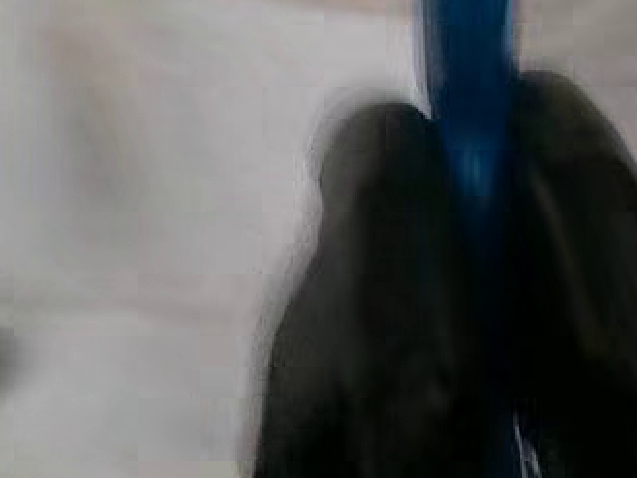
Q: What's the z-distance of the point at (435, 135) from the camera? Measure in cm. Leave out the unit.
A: 8.0
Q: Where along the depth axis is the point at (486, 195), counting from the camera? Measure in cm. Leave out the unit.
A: 7.8
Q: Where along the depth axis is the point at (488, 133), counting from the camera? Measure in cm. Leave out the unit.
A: 7.8
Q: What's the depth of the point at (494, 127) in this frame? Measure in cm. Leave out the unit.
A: 7.8
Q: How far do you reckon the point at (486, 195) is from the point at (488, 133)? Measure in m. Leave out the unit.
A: 0.006
